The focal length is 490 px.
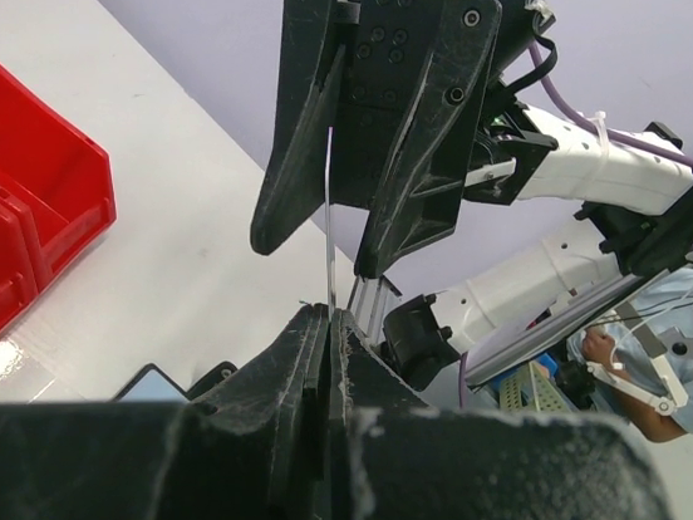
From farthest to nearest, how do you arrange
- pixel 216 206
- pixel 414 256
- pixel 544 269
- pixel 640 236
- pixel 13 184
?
pixel 414 256
pixel 216 206
pixel 544 269
pixel 640 236
pixel 13 184

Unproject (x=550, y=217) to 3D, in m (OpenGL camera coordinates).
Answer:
(0.342, 0.071, -0.823)

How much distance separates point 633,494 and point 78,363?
1.334 ft

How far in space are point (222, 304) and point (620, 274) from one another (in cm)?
41.3

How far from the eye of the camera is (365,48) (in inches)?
8.27

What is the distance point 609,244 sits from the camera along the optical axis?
1.566ft

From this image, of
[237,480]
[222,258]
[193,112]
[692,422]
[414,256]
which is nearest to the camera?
[237,480]

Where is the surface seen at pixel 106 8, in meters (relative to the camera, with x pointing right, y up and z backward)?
(-0.381, 0.398, -0.768)

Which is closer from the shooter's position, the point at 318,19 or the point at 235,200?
the point at 318,19

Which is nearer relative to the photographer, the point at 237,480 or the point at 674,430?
the point at 237,480

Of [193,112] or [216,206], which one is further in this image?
[193,112]

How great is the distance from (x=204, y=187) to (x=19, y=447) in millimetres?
641

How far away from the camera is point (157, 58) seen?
30.98 inches

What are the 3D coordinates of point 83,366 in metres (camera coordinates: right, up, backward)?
(-0.199, -0.080, -0.369)

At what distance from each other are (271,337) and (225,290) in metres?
0.074

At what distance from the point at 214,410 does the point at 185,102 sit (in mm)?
759

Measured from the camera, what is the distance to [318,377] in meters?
0.091

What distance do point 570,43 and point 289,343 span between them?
2.448ft

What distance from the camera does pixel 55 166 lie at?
0.408 m

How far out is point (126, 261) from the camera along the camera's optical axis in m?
0.462

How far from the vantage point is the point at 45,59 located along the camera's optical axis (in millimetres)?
555

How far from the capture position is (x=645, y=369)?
1.399 meters

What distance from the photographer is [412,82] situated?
21.0 cm
